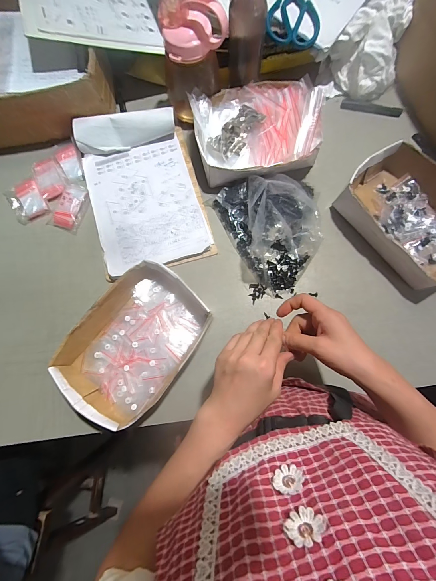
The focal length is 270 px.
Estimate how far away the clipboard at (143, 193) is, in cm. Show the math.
Endpoints: (126, 112), (164, 264)
True size: about 31.4 cm
Size in the image = sqrt((164 - 126)^2 + (264 - 112)^2) = 157 px
Depth = focal length * true size / size in the image = 270 * 31.4 / 157 = 54.0 cm
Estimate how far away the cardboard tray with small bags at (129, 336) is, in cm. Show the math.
Endpoints: (184, 282), (75, 411)
True size: about 28.9 cm
Size in the image = sqrt((184 - 75)^2 + (411 - 282)^2) = 169 px
Depth = focal length * true size / size in the image = 270 * 28.9 / 169 = 46.2 cm
